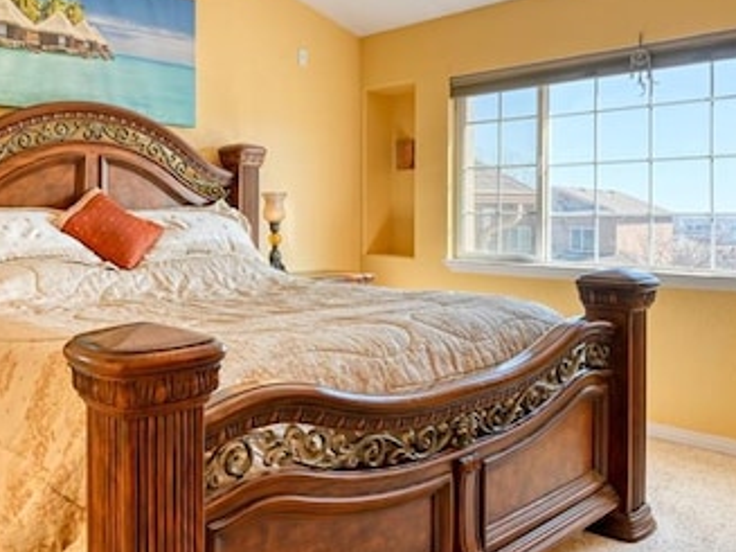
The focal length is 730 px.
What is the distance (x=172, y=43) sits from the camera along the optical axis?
3.92 m

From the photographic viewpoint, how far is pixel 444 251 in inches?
191

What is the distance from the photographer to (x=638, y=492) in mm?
2768

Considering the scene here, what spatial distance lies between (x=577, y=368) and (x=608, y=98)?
2132mm

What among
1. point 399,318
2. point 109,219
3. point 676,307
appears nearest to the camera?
point 399,318

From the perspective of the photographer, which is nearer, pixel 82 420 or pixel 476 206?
pixel 82 420

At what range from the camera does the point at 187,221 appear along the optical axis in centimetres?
355

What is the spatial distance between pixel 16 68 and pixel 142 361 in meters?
2.73

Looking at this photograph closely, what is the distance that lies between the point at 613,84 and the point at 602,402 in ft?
6.99

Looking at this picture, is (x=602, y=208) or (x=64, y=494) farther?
(x=602, y=208)

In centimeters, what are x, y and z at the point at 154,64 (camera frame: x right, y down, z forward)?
(-119, -117, 385)

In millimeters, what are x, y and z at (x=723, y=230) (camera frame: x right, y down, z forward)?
(1725, -236, 3820)

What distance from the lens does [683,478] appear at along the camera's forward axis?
3419mm

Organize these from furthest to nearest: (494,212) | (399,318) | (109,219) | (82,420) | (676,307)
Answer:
(494,212), (676,307), (109,219), (399,318), (82,420)

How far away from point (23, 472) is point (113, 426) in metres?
0.47

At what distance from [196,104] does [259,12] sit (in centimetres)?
81

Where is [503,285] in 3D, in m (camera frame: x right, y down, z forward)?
(0.79, 0.04, 4.55)

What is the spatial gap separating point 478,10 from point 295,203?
1.67 metres

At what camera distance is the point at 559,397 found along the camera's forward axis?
2445mm

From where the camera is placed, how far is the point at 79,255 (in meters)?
2.99

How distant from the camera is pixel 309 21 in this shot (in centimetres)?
479

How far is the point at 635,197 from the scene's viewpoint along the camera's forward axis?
411 cm

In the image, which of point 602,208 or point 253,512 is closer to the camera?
point 253,512
